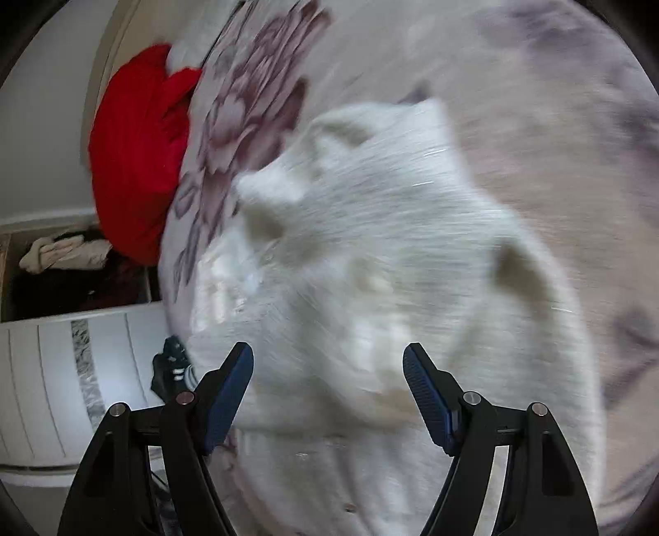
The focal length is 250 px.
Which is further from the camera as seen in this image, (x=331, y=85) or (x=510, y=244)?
(x=331, y=85)

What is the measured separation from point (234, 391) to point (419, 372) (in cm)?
7.4

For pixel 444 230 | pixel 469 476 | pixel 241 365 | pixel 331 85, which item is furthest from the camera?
pixel 331 85

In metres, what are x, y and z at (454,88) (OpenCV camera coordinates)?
(0.090, -0.136, 0.129)

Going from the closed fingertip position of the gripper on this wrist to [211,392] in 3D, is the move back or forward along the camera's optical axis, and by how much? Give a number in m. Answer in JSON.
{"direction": "back", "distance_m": 0.052}

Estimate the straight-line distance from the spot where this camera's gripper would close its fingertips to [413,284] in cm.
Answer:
6.8

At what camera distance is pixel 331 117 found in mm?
194

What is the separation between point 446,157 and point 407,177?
3.0 centimetres

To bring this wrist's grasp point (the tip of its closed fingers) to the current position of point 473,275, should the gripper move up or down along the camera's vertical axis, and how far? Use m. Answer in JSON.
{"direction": "up", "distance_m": 0.039}

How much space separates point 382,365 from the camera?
16.8 centimetres

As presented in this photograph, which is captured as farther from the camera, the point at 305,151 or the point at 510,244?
the point at 305,151

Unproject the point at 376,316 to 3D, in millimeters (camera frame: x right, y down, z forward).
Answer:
(34, 25, 173)

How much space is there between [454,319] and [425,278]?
1.24 inches

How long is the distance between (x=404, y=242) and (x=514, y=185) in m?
0.082

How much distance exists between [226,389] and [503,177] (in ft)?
0.587

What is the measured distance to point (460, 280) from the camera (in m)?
0.136

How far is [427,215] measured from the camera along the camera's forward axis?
14.4 centimetres

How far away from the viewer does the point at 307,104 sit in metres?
0.237

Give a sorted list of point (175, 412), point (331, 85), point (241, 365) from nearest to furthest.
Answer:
1. point (175, 412)
2. point (241, 365)
3. point (331, 85)

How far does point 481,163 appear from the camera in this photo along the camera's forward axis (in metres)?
0.128

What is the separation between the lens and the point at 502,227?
0.397 ft

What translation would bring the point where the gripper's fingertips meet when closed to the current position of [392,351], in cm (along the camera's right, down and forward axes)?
(4.3, 1.2, 3.6)

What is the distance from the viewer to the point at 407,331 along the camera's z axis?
0.161 m

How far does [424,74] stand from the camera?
141 mm

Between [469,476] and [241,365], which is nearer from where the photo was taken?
[469,476]

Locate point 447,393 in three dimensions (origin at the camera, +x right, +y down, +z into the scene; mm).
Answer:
(41, 39, 75)

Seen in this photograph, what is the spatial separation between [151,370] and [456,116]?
59.39 inches
